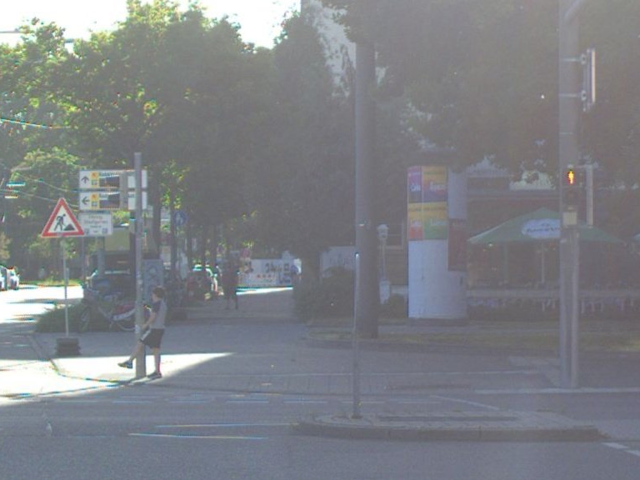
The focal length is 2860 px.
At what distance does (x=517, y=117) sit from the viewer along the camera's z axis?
45.6 meters

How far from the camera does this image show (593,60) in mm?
40600

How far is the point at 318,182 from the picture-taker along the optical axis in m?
72.9

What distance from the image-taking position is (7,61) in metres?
79.1

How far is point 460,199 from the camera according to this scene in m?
66.4

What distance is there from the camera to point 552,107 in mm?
45620
